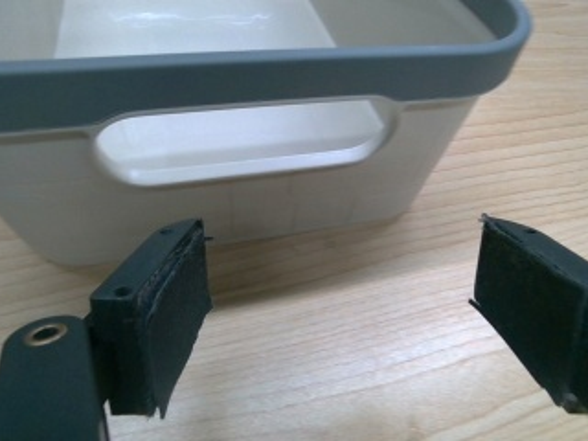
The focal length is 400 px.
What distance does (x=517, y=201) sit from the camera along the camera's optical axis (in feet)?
0.674

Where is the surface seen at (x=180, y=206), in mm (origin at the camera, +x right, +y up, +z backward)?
(-38, 5, -137)

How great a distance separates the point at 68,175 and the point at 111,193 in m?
0.014

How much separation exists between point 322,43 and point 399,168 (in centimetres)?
16.8

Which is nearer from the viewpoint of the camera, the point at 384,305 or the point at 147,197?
the point at 147,197

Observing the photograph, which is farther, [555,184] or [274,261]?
[555,184]

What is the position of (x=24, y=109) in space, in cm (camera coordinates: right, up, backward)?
(-5.9, 2.4, -8.8)

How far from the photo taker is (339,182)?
0.488ft

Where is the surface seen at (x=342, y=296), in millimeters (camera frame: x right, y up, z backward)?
(20, -31, -162)

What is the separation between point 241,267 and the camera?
0.166m

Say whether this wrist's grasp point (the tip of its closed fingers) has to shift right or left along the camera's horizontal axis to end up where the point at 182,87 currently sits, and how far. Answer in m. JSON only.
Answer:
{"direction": "left", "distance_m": 0.037}

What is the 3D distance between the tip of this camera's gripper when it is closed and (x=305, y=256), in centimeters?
6.0

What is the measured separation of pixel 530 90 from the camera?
27.4 cm

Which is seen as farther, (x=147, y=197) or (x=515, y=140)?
(x=515, y=140)

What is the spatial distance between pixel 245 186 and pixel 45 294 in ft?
0.290

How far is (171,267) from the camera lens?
0.263 ft

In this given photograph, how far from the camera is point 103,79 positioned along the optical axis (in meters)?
0.087

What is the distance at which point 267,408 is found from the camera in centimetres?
13.3

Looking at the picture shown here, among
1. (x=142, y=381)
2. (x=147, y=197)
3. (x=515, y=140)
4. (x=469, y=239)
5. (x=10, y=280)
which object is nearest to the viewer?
(x=142, y=381)

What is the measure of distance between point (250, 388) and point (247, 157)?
0.115m

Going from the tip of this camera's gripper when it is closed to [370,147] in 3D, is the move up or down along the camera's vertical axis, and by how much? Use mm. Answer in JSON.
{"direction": "up", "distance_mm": 33}

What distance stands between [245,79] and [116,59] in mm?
28

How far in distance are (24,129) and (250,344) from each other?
3.83 inches

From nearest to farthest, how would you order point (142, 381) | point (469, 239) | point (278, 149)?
point (142, 381) < point (469, 239) < point (278, 149)

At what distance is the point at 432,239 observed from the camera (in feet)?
0.605

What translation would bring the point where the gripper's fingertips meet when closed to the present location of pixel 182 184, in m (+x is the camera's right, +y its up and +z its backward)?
(-0.046, 0.019, -0.011)

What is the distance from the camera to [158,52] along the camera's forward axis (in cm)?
26.0
